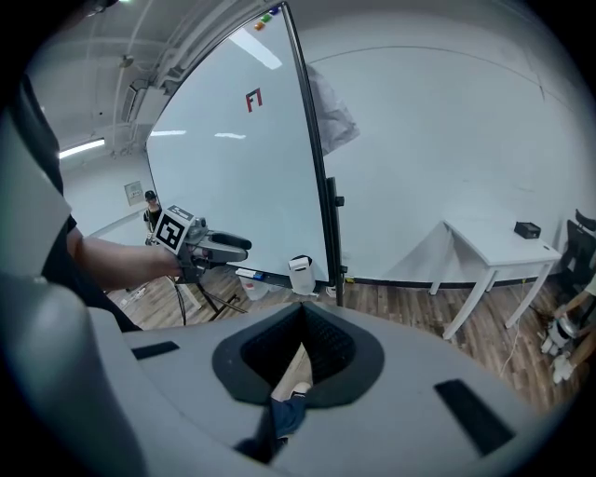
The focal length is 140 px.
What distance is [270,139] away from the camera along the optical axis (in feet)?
1.03

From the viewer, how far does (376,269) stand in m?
1.31

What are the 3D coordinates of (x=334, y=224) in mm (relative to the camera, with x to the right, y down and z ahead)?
(86, -26, 344)

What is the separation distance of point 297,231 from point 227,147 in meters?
0.35

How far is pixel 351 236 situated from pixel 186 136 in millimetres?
1355

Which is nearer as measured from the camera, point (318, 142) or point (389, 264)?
point (318, 142)

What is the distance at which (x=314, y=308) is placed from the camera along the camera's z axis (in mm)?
92

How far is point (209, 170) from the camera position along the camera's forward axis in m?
0.45

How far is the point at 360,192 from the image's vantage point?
3.559 ft

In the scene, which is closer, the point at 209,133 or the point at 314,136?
the point at 314,136

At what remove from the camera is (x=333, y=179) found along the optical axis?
0.992 feet

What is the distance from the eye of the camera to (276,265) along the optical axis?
499 millimetres

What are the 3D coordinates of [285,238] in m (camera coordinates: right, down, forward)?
(-0.046, 0.011, 0.433)

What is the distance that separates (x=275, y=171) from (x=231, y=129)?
207 millimetres

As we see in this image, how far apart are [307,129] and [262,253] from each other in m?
0.42

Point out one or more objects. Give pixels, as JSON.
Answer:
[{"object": "shoe", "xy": [301, 387]}]

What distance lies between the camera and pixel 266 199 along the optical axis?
1.306 feet

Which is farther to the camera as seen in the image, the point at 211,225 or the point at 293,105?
the point at 211,225
